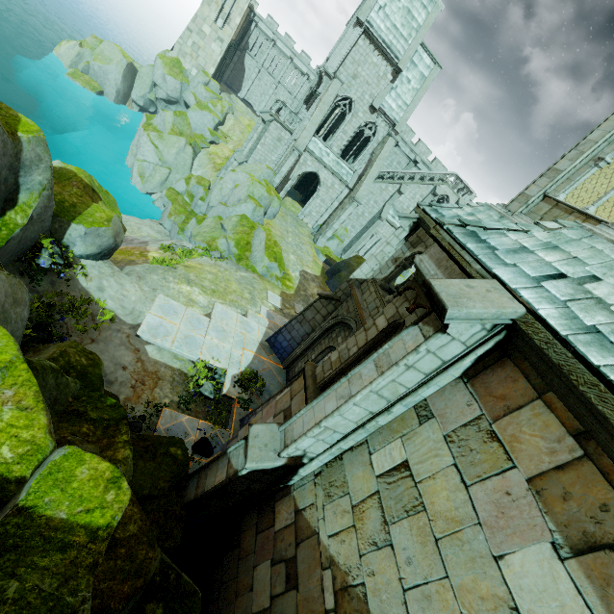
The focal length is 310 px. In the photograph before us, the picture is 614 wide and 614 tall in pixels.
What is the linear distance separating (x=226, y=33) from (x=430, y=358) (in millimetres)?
55047

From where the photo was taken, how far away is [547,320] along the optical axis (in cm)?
341

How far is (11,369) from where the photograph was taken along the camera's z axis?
3826mm

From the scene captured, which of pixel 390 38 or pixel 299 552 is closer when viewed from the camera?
pixel 299 552

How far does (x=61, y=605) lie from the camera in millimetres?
2479

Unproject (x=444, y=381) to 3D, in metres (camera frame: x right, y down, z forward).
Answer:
(1.95, 1.06, 4.39)

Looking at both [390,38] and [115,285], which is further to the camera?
[390,38]

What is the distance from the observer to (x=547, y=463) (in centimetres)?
312

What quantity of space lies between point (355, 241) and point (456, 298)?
108 ft

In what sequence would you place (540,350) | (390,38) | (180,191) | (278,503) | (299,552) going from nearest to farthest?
1. (540,350)
2. (299,552)
3. (278,503)
4. (390,38)
5. (180,191)

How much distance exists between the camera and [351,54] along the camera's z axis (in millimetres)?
25992

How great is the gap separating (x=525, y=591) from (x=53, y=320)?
35.1ft

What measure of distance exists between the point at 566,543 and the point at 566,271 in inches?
121

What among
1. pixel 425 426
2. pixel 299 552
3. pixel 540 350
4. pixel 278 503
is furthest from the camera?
pixel 278 503

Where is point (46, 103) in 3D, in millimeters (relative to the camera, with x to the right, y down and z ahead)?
(-30319, -23681, 35833)

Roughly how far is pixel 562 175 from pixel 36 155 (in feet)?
43.1

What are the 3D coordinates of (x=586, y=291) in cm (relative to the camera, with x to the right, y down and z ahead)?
(338, -19, 373)

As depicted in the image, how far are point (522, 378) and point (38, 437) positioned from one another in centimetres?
568

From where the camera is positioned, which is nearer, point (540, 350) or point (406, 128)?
point (540, 350)

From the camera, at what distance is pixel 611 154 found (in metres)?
7.58

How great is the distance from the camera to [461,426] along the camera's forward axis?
3975 millimetres

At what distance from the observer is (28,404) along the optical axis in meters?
3.68

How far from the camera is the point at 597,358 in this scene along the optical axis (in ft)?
9.64
